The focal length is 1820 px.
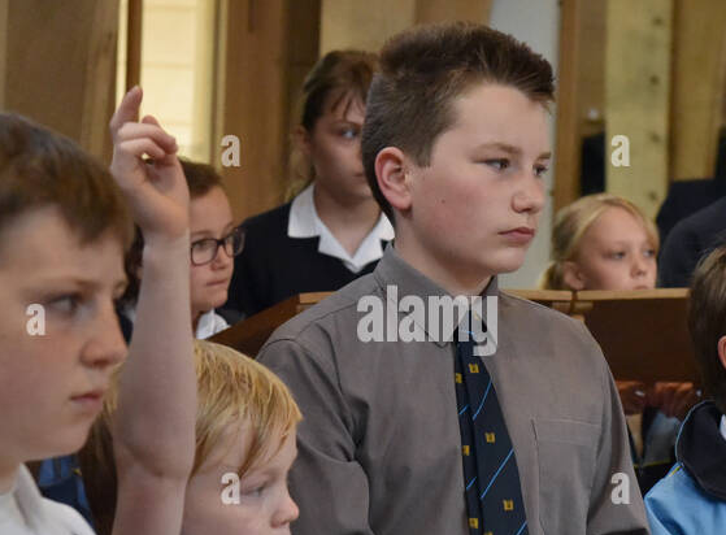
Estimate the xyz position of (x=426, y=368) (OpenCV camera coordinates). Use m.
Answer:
(0.08, 0.12, 2.24)

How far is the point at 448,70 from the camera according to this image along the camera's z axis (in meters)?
2.31

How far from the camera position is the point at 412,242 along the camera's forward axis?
229 cm

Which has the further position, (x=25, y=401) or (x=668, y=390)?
(x=668, y=390)

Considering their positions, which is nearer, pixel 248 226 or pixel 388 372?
pixel 388 372

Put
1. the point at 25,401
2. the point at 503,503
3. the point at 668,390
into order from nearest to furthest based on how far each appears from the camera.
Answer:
the point at 25,401 → the point at 503,503 → the point at 668,390

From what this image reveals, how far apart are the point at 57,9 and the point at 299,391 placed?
2406 millimetres

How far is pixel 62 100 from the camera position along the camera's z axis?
4389mm

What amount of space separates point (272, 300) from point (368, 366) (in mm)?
1601

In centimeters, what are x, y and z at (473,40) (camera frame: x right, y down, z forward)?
(14, -28, 230)

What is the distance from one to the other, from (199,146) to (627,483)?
378 centimetres

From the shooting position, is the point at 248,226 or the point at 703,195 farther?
the point at 703,195

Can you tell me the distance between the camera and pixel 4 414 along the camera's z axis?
1.34 m

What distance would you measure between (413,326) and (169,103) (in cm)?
368

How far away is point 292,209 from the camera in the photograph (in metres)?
3.91

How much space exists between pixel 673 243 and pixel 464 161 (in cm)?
192

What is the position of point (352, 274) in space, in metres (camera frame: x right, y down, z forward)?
(-0.02, 0.02, 3.82)

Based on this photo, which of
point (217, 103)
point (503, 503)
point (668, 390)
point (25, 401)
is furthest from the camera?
point (217, 103)

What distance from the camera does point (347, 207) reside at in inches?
152

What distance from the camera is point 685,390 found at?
363 cm

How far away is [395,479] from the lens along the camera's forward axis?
220 centimetres

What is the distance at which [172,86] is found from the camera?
5.84m

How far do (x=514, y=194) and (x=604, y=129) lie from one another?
4.49 metres
